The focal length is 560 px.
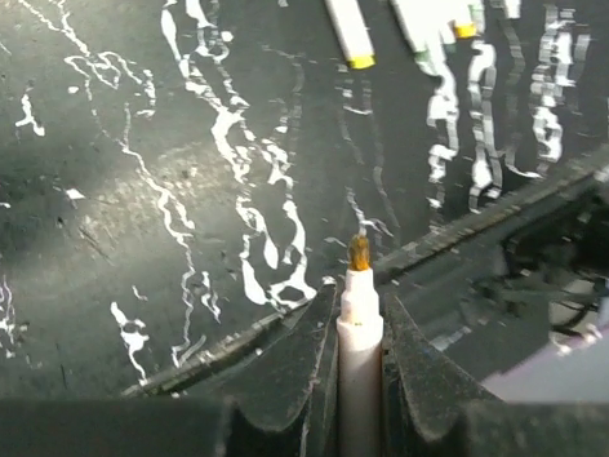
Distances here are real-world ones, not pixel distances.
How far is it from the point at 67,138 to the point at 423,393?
0.678 feet

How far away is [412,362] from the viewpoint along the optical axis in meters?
0.094

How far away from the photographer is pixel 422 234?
354 mm

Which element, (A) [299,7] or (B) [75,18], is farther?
(A) [299,7]

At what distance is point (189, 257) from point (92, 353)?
0.060 meters

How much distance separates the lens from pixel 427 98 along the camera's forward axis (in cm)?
33.5

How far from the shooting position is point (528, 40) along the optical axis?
370 millimetres

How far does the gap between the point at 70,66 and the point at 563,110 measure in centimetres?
33.7

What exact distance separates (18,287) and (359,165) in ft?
0.582

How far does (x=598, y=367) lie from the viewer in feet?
1.662

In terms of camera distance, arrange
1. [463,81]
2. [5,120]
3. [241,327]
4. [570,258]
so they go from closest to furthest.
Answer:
[5,120]
[241,327]
[463,81]
[570,258]

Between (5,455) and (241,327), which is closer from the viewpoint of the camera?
(5,455)

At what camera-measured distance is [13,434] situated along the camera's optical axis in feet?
0.114

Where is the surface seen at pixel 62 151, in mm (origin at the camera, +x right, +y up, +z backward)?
(-98, 31, -242)

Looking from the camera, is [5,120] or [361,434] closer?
[361,434]

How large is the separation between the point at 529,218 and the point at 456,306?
0.301ft

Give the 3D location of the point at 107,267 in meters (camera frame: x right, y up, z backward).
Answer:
(-0.087, -0.018, -0.260)

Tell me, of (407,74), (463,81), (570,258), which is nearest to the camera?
(407,74)

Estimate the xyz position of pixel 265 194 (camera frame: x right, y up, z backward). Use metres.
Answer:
(-0.019, 0.017, -0.292)

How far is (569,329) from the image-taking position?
0.466 m

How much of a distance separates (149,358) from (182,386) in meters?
0.027

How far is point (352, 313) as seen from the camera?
0.396 ft

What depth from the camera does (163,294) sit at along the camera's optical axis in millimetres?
275
